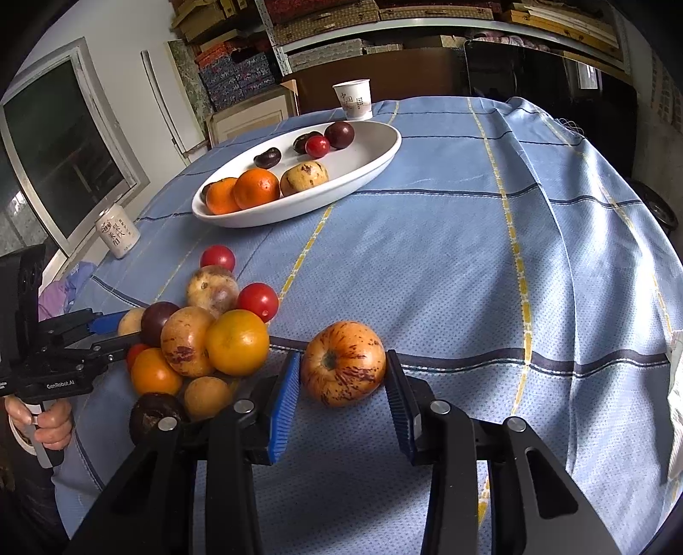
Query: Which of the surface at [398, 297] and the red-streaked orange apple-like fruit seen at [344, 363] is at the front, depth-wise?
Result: The red-streaked orange apple-like fruit seen at [344, 363] is nearer the lens.
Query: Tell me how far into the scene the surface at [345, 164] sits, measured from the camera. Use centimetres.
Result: I'd estimate 29.1 cm.
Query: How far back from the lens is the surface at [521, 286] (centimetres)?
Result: I'd say 12.9 cm.
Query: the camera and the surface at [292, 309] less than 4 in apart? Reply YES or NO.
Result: NO
